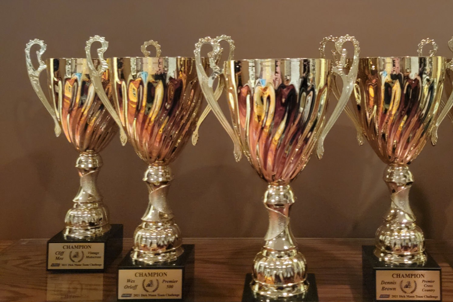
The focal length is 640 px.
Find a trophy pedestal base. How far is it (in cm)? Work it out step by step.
Location: (401, 280)
Opposite edges: (363, 273), (441, 288)
Apparent span = √((441 - 363)² + (288 - 273)²) = 79 px
Real span ≈ 11.7 cm
Depth = focal length · real span / apparent span = 640 · 11.7 / 79 = 94.8 cm
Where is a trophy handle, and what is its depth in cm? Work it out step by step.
Location: (210, 81)
Opposite edges: (207, 37), (235, 160)
Apparent span = √((235 - 207)² + (160 - 37)²) = 126 px
Real span ≈ 17.0 cm
Depth = focal length · real span / apparent span = 640 · 17.0 / 126 = 86.3 cm
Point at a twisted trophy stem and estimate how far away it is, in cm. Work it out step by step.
Location: (279, 250)
Opposite edges: (277, 183), (279, 297)
Apparent span = √((279 - 277)² + (297 - 183)²) = 114 px
Real span ≈ 15.9 cm
Depth = focal length · real span / apparent span = 640 · 15.9 / 114 = 89.3 cm
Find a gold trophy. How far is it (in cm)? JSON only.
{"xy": [279, 159], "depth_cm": 86.3}
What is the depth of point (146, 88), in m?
0.919
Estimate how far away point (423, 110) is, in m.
0.929
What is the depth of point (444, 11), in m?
1.257
